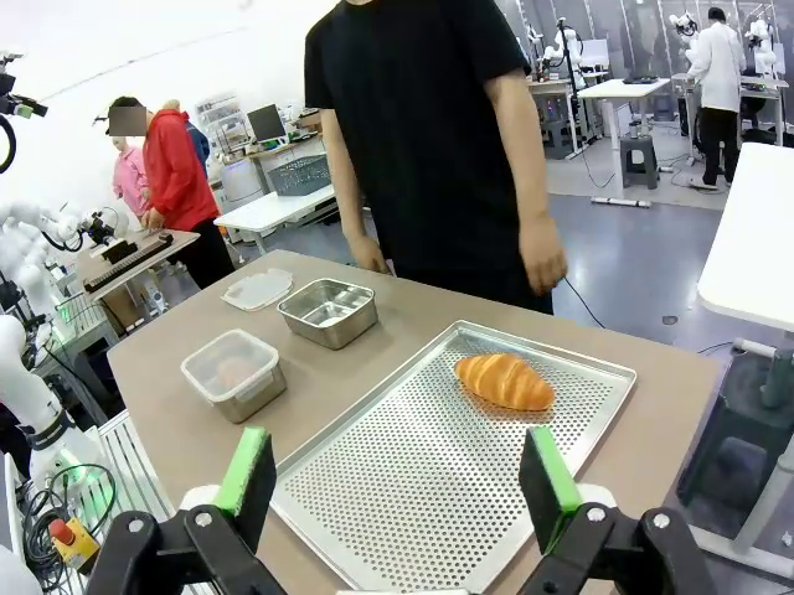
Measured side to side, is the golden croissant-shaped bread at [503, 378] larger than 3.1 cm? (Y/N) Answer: Y
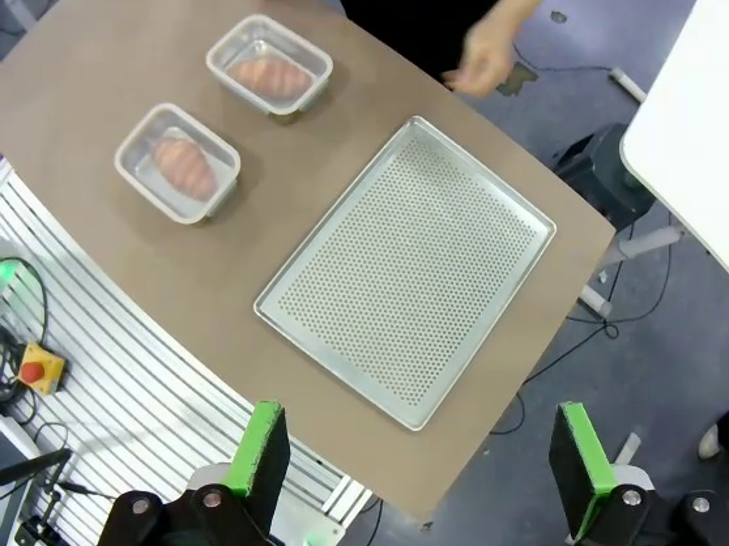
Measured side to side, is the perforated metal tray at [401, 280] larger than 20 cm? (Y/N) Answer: Y
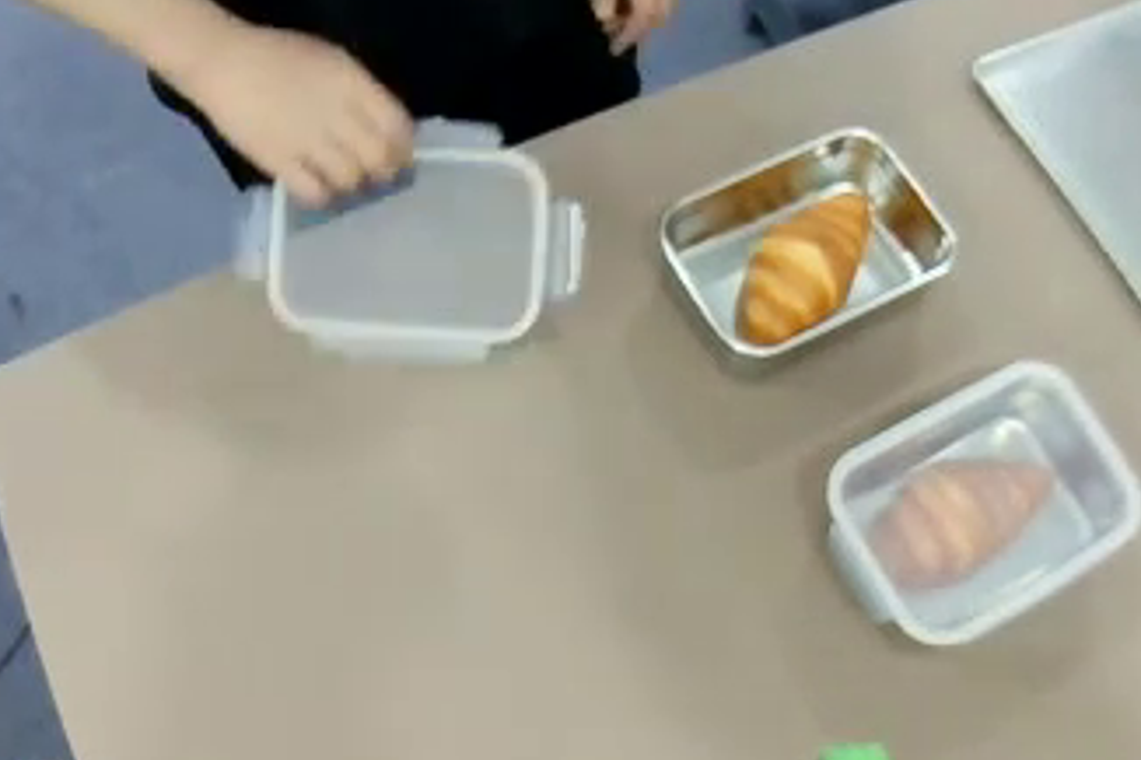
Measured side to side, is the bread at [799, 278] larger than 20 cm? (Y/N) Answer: N
